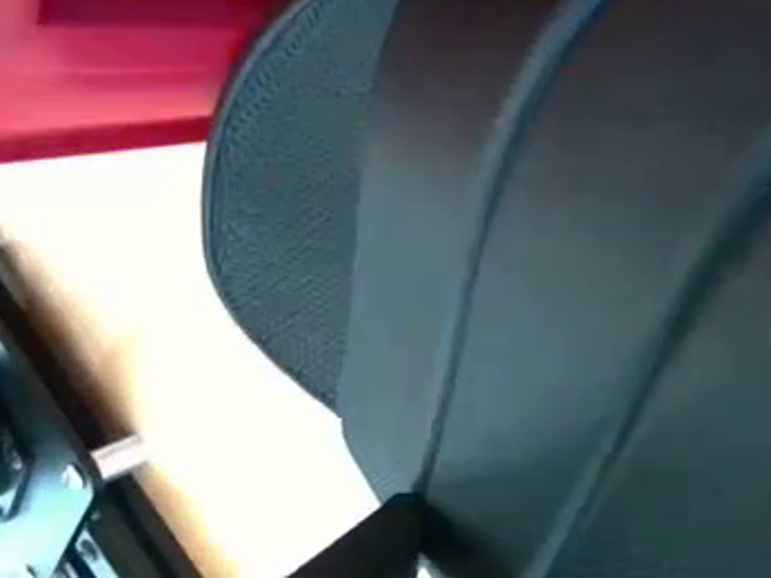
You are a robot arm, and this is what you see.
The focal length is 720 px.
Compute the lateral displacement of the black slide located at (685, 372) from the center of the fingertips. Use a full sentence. To line the gripper up with the black slide located at (685, 372), it needs to move 12 mm right.
